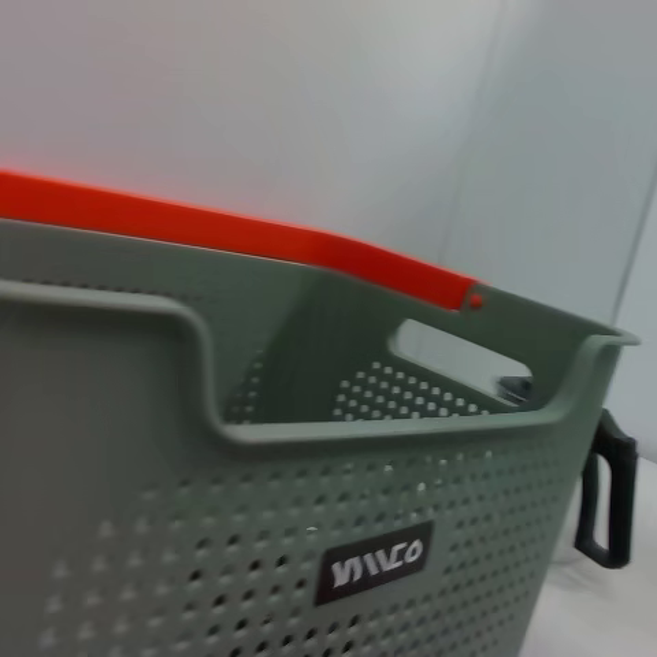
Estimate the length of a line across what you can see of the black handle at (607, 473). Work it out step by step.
Actual size ≈ 10.3 cm
Edge pixels: (601, 566), (612, 417)
Size in the image = √((612 - 601)² + (566 - 417)²) = 149 px
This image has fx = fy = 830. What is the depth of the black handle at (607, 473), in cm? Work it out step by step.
Depth = focal length · actual size / size in the image = 830 · 10.3 / 149 = 57.4 cm
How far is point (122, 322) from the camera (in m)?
0.204
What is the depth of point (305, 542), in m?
0.275
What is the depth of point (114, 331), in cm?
20.3
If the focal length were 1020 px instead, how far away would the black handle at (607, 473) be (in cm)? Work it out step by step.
Depth = focal length · actual size / size in the image = 1020 · 10.3 / 149 = 70.5 cm
